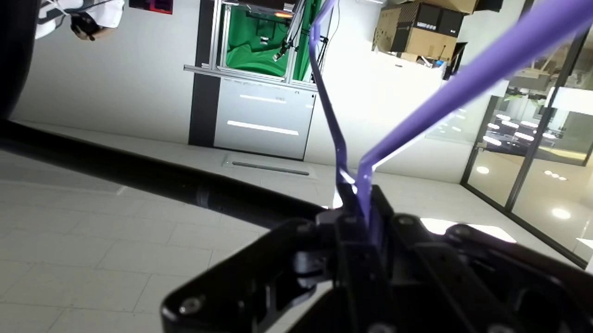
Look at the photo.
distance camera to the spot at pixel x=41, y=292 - 5.5 ft
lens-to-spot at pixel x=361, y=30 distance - 12.6 ft
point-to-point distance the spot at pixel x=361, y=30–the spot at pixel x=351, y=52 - 0.8 ft
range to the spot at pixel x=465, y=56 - 13.1 ft
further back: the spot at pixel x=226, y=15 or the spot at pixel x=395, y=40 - The spot at pixel x=395, y=40
